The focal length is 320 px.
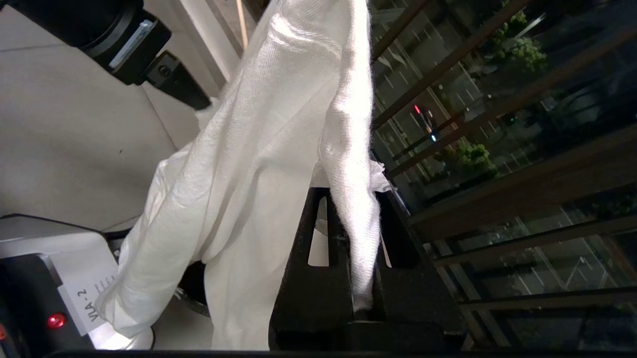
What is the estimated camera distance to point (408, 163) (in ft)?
2.675

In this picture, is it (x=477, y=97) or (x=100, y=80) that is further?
(x=100, y=80)

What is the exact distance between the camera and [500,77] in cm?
61.2

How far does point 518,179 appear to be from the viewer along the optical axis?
640 millimetres

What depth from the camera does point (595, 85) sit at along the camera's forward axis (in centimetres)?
52.0

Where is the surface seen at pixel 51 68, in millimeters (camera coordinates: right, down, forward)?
(-748, -308, 884)

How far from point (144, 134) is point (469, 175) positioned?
0.943m

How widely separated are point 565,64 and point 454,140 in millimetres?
238

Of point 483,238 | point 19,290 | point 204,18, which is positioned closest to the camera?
point 19,290

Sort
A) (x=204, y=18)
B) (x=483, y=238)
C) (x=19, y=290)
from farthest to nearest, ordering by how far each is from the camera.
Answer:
1. (x=204, y=18)
2. (x=483, y=238)
3. (x=19, y=290)

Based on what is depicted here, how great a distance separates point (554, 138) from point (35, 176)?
1134 mm

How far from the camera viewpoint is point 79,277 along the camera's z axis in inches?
21.63

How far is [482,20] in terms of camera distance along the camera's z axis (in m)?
0.600

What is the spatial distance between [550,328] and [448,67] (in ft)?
1.969

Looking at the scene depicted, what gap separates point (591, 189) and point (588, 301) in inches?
8.94

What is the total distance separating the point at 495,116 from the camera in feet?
2.106

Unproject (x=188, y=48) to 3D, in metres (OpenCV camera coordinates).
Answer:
(-0.504, -0.498, 1.221)

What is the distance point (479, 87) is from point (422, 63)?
134mm

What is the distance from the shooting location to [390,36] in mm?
737

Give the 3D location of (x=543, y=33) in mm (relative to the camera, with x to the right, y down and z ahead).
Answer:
(381, -250, 543)

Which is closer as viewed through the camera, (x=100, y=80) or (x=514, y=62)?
(x=514, y=62)

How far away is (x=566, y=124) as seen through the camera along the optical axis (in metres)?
0.566

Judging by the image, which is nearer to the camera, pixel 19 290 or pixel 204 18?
pixel 19 290
